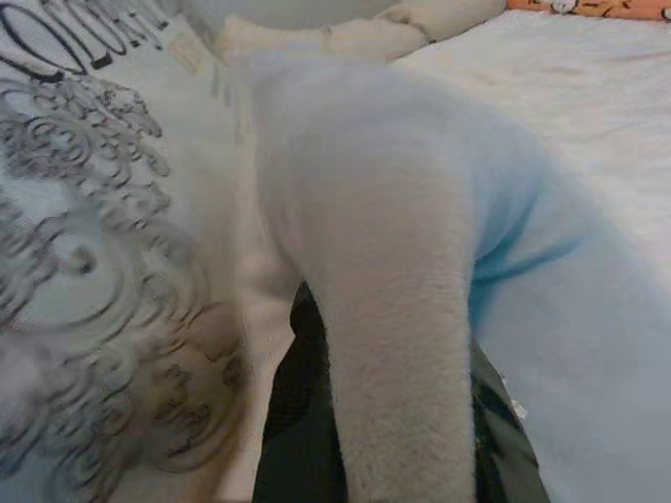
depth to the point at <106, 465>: 7 in
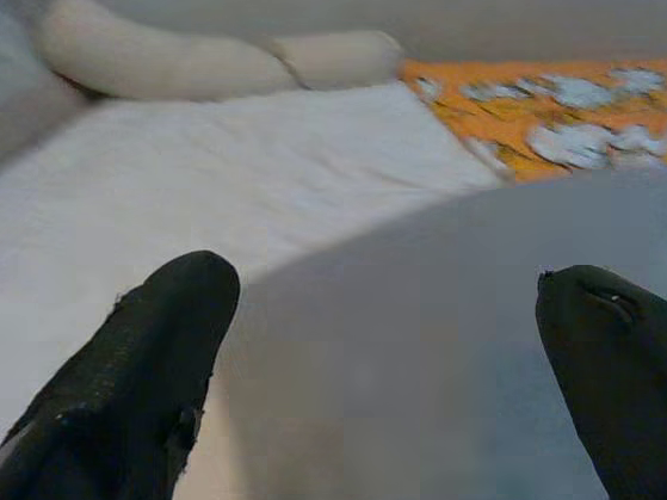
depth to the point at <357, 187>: 25 in
